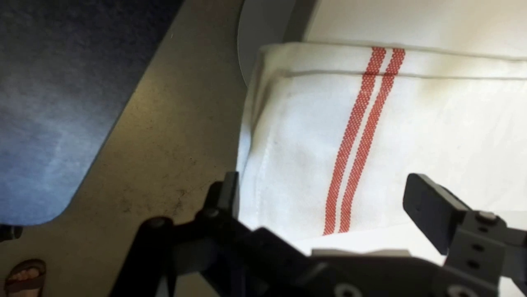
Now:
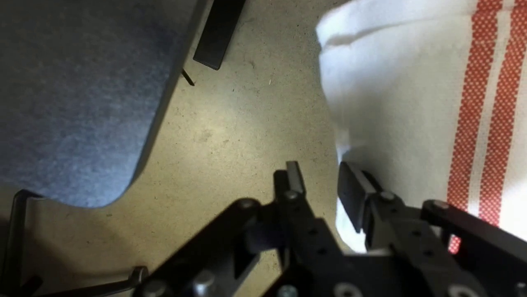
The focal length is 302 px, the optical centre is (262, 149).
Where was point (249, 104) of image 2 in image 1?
hidden
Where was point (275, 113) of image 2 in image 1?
[175, 68]
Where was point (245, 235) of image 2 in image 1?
on the gripper
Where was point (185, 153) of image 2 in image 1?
hidden
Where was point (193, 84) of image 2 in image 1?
hidden
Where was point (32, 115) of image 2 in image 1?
out of view
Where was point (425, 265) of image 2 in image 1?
on the gripper
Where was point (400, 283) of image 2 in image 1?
on the gripper
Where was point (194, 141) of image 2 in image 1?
hidden
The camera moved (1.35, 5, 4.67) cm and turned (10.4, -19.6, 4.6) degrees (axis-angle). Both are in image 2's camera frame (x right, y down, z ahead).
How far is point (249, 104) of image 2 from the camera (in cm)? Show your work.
Same point in image 1: hidden, so can't triangulate
Estimated depth ≈ 94.2 cm
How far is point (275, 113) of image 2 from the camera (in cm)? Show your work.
Same point in image 1: (175, 68)
Lens distortion: small
Without the rotation = (175, 68) rotated by (-10.4, 19.6, -4.6) degrees = (278, 130)
Parallax in y = 130 - 113 = 17 px
Pixels from centre = 130 - 149 = -19 px
Depth = (focal length · move down - pixels from centre · move ahead) / parallax = (302 · 5 - (-19) · 4.67) / 17 = (1510 - (-88.73)) / 17 = 1598.73 / 17 = 94.0 cm
